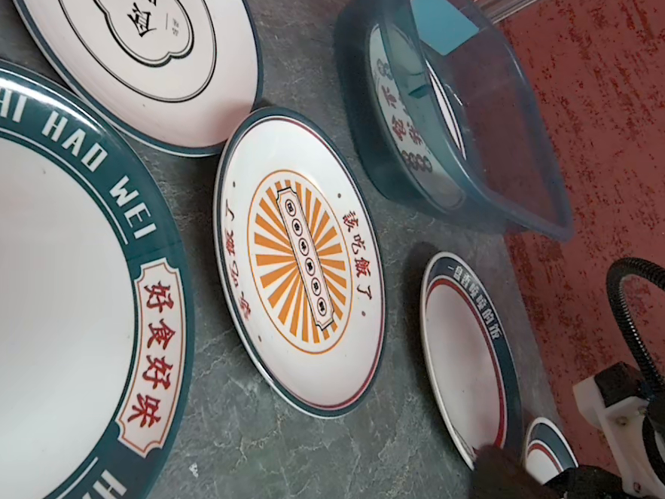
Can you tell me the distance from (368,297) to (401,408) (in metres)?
0.083

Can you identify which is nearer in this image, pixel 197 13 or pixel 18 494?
pixel 18 494

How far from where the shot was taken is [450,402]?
1.539 ft

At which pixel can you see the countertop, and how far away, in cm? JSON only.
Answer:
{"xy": [285, 427], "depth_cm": 30.1}

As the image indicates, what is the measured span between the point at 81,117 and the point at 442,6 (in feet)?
1.554

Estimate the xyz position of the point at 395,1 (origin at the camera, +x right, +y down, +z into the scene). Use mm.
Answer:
(48, -187, 411)

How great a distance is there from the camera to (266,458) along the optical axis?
11.17 inches

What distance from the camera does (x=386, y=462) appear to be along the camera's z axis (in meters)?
0.377

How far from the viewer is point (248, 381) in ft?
0.934

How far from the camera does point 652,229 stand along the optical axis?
73.3 centimetres

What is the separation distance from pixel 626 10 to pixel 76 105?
0.765 meters

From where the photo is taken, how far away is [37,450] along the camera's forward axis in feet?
0.574

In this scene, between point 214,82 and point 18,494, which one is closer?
point 18,494

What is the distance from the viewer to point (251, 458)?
0.901 feet

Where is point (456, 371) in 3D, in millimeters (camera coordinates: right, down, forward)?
(102, 97, 498)

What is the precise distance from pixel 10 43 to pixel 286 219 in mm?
189

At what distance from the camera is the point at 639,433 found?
1.332ft

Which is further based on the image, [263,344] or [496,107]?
[496,107]
